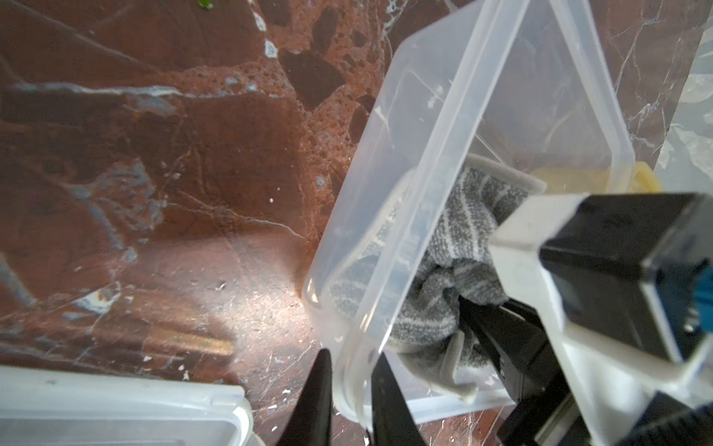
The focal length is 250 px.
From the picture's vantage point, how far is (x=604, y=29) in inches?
9.53

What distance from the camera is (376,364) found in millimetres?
83

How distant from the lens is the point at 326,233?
5.63 inches

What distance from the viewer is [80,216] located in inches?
3.60

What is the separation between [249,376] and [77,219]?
4.21 inches

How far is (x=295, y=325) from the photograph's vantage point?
150mm

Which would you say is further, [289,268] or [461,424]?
[461,424]

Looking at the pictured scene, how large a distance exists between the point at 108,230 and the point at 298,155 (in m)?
0.081

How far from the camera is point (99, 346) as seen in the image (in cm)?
10.4

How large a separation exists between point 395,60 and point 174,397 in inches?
7.79

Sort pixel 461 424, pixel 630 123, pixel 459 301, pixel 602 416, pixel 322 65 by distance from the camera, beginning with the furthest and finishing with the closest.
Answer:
1. pixel 630 123
2. pixel 461 424
3. pixel 459 301
4. pixel 322 65
5. pixel 602 416

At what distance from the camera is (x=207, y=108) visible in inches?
4.03

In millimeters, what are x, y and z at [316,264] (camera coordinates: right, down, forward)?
(-22, 23, 144)

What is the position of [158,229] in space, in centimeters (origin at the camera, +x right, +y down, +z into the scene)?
(-8.2, 0.3, 10.4)

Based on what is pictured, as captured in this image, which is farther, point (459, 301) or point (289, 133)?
point (459, 301)

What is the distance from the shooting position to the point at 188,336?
0.121 meters

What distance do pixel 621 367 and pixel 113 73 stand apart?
0.179 metres

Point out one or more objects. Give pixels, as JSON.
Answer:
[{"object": "grey striped cloth", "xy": [432, 309]}, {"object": "larger clear lunch box", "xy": [424, 154]}]
